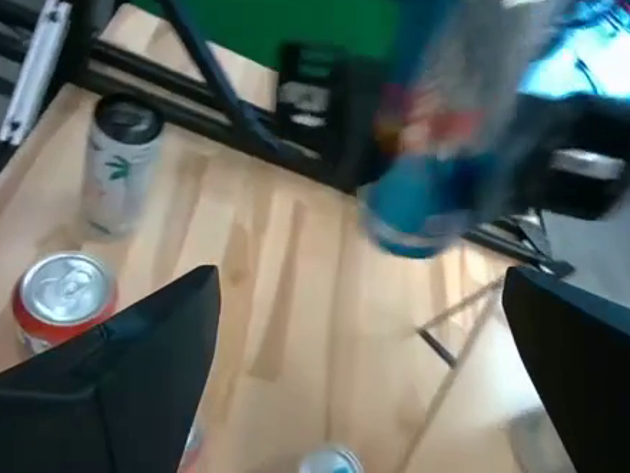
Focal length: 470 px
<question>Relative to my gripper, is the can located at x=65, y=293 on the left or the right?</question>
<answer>left</answer>
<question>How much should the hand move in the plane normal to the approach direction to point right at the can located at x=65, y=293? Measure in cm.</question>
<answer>left by 18.7, then down by 10.3</answer>
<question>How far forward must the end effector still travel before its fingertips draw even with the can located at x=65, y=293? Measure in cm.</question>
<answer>17.0</answer>
